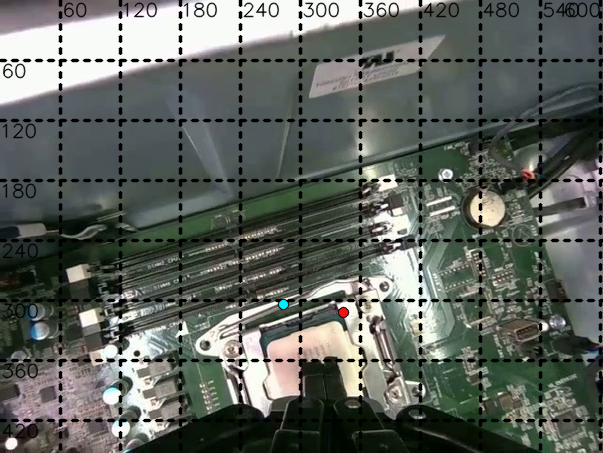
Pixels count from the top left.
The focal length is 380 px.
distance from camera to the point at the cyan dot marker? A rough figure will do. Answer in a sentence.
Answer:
The distance from the camera to the point at the cyan dot marker comes out to 19 centimeters.
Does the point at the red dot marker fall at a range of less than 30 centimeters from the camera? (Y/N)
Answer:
Y.
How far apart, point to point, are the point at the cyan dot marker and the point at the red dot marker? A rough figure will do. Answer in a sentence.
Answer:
The real-world distance between the point at the cyan dot marker and the point at the red dot marker is approximately 3 centimeters.
